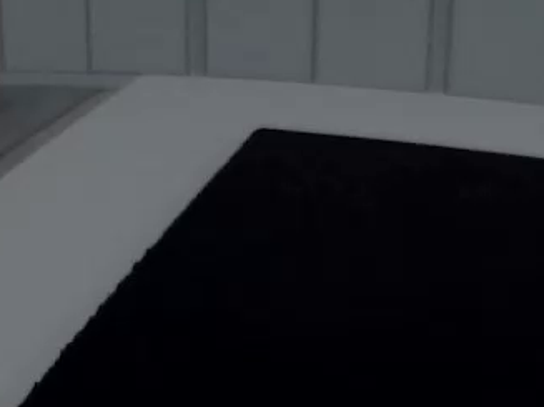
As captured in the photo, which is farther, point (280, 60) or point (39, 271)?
point (280, 60)

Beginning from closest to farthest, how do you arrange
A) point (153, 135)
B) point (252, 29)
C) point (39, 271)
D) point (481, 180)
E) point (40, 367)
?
point (40, 367) → point (39, 271) → point (481, 180) → point (153, 135) → point (252, 29)

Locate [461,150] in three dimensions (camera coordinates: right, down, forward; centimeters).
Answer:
(18.0, -5.2, 86.1)

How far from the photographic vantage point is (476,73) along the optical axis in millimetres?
3432

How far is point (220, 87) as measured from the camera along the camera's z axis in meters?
1.111

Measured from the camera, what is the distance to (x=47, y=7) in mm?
3733

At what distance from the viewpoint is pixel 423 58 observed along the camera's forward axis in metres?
3.461

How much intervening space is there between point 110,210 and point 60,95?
308.5 cm

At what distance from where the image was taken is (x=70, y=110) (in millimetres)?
3519

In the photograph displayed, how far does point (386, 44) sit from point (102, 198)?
2823mm

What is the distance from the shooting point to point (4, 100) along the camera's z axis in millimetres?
3686

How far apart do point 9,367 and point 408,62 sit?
10.163 feet

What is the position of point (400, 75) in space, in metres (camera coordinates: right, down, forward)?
(0.491, -0.501, 3.511)

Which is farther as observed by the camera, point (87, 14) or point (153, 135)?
point (87, 14)

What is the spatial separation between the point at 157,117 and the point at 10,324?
1.513 ft

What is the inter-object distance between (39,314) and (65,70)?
3392mm

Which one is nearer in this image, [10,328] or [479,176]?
[10,328]

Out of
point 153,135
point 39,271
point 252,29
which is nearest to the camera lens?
point 39,271

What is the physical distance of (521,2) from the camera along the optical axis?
3277 mm

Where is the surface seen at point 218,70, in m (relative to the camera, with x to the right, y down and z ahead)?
(-0.219, -0.540, 3.678)

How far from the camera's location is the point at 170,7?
3.615 metres

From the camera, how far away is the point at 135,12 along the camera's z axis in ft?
11.990

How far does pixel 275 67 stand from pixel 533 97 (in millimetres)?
1019
